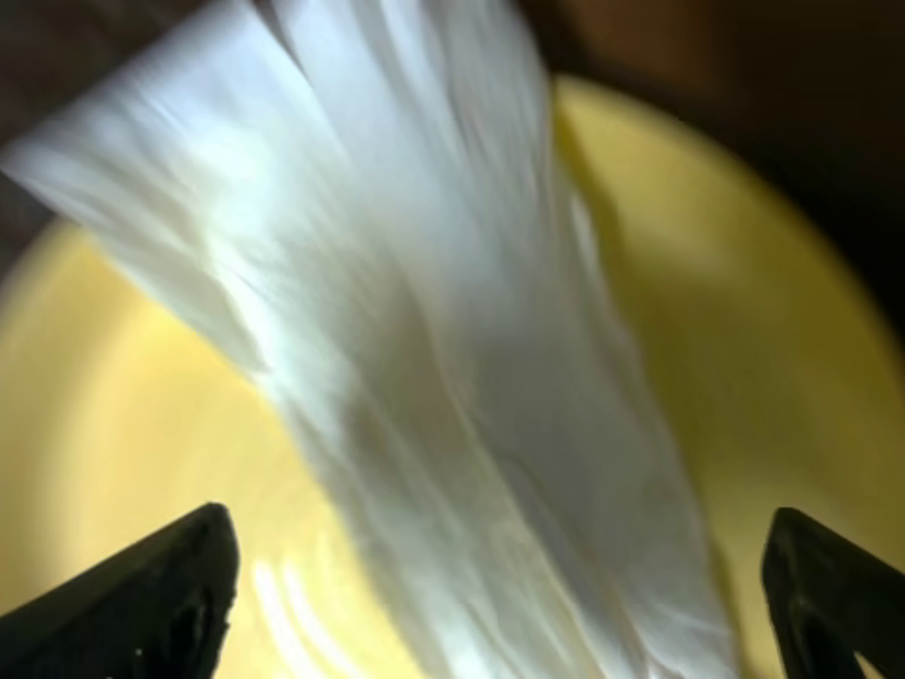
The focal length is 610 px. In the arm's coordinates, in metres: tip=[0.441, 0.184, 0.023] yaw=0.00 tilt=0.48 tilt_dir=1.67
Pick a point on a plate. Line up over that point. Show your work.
Plate: pixel (106, 427)
Going straight down, the gripper lands at: (499, 514)
Gap right in the picture ≈ -0.081 m
Gap up in the picture ≈ 0.017 m
Picture right, in the arm's axes = (cos(yaw), sin(yaw)) = (cos(0.00), sin(0.00)) = (1.000, 0.000)
Picture up, in the arm's axes = (-sin(yaw), cos(yaw)) = (0.000, 1.000)
Move = gap right × picture right + gap up × picture up = -0.081 × (1.000, 0.000) + 0.017 × (0.000, 1.000) = (-0.081, 0.017) m
New position = tip + move = (0.441, 0.184) + (-0.081, 0.017) = (0.360, 0.201) m
Length of the move = √((-0.081)² + 0.017²) = 0.083 m
Lined up already (within 0.02 m)? 0.083 ≥ 0.02, so no
